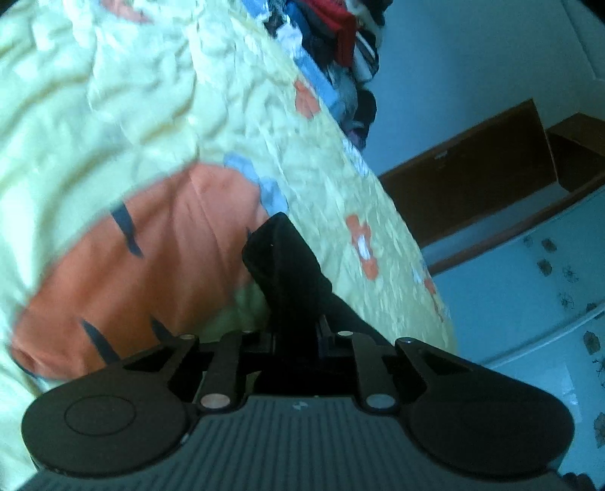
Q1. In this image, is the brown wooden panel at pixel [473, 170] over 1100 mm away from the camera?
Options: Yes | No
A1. Yes

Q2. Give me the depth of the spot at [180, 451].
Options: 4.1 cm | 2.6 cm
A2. 4.1 cm

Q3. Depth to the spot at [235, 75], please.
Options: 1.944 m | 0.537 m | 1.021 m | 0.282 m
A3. 0.282 m

